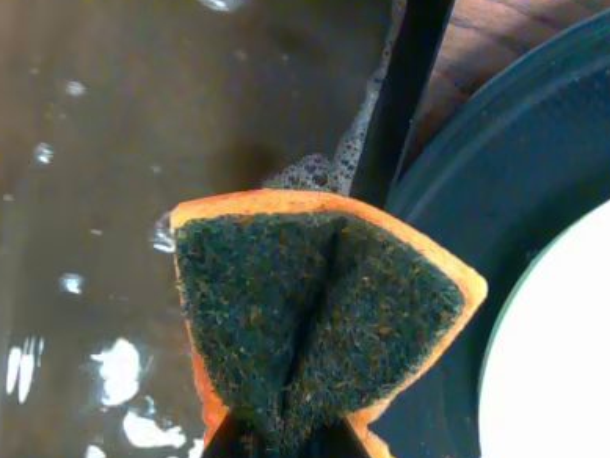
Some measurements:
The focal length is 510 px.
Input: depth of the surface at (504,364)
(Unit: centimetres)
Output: Looks like 20.9 cm.
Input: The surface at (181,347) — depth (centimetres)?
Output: It's about 20.0 cm away.
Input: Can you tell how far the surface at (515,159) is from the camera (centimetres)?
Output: Looks like 19.8 cm.
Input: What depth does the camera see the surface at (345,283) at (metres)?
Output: That's 0.085 m.
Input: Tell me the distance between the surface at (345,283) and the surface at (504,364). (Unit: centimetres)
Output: ~15.2 cm
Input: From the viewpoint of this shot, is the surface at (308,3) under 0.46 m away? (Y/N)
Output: Y
